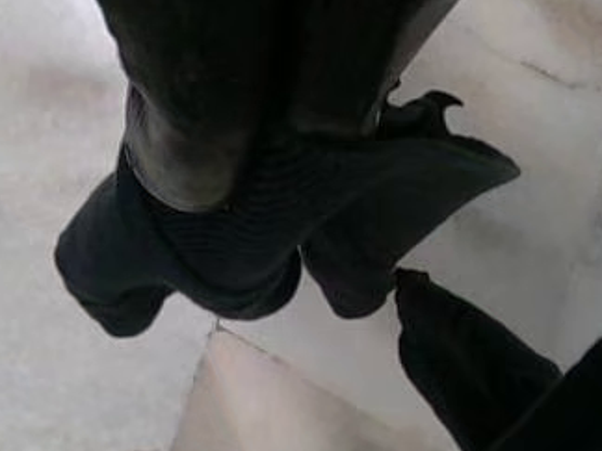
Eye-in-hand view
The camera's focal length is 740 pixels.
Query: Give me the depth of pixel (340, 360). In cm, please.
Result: It's roughly 65.9 cm from the lens.
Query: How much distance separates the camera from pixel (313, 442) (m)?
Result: Pixel (313, 442) sits about 0.662 m away.
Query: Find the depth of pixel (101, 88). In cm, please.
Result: Pixel (101, 88) sits about 63.5 cm away.
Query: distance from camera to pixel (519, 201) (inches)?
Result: The depth is 25.9 in.
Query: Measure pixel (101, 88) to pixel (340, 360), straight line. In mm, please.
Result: Roughly 318 mm in a straight line.
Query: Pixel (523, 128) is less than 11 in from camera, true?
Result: No.
